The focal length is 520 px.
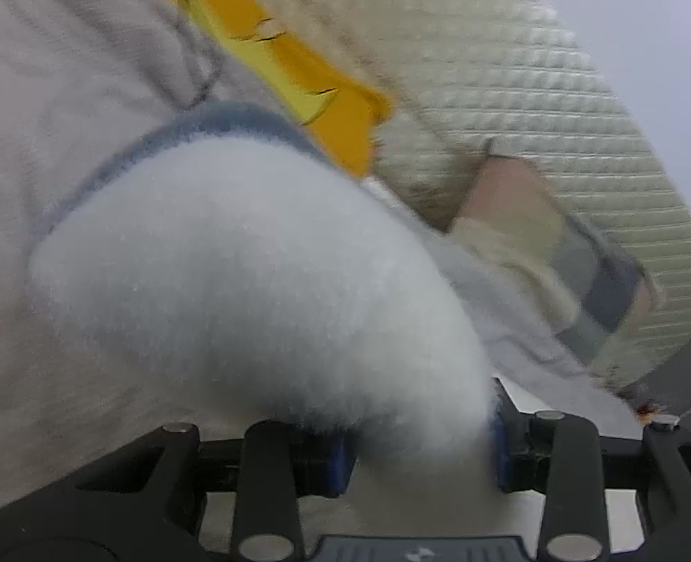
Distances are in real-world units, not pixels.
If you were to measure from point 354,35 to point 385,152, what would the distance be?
10.38 inches

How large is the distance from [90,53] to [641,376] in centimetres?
168.4

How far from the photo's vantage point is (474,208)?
1.017 metres

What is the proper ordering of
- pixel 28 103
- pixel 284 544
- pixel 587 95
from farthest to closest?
pixel 587 95 > pixel 28 103 > pixel 284 544

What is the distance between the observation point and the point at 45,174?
0.358 metres

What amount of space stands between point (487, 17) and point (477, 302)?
598mm

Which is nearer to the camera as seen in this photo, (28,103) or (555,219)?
(28,103)

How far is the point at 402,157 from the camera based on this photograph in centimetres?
111.0

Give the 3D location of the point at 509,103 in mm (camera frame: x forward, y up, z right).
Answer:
(1051, 385, 346)

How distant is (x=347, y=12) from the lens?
0.944m

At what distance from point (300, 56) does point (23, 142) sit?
0.605 metres

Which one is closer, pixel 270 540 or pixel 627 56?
pixel 270 540

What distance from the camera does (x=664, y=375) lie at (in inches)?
59.48

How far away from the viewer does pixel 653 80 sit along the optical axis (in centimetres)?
108.8

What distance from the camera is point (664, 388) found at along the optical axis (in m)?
1.549

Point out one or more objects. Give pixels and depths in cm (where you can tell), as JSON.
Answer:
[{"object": "quilted cream headboard", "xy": [492, 63], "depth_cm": 100.7}, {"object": "plaid cushion", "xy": [570, 266], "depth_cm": 111.0}, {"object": "yellow pillow", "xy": [256, 28], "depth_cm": 81.1}, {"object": "thick white fleece garment", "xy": [241, 279]}]

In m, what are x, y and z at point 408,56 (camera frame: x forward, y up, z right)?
(0.995, 0.456, 0.117)

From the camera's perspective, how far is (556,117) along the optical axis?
1.067m
